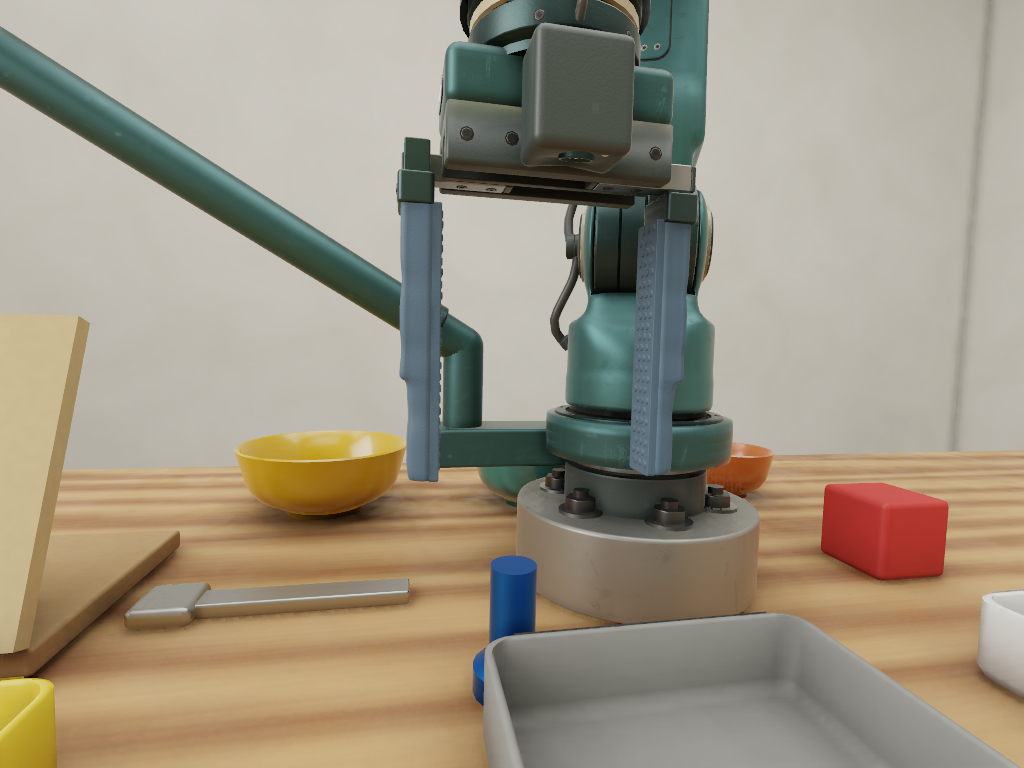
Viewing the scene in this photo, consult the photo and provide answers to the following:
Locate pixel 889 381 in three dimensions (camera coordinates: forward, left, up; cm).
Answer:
(203.8, -148.8, 1.0)

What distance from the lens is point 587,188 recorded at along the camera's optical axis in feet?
0.64

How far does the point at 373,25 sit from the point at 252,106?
0.44 metres

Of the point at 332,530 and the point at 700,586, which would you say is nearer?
the point at 700,586

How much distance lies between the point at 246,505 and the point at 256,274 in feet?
4.33

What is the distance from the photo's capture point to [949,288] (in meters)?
2.06

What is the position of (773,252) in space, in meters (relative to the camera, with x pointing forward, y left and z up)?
(1.897, -0.960, 0.483)

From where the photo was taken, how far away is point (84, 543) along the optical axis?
31.7cm

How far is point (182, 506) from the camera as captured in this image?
1.431 feet

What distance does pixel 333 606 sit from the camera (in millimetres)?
271

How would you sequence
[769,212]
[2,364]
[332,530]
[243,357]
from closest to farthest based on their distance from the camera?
[2,364] < [332,530] < [243,357] < [769,212]

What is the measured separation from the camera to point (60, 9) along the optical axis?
1419 mm

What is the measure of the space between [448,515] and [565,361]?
137.7cm

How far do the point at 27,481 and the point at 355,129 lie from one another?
1625 millimetres

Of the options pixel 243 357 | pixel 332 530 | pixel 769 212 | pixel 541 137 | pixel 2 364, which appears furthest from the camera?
pixel 769 212

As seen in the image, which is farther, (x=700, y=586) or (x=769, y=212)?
(x=769, y=212)

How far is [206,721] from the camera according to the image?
7.50 inches

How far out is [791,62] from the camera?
1.86 metres

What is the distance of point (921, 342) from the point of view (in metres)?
2.05

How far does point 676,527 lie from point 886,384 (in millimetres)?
2247

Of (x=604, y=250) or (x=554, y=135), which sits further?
(x=604, y=250)

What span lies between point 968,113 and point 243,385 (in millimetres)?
2845

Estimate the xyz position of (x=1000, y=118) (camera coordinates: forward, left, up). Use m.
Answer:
(1.960, -1.853, 1.007)
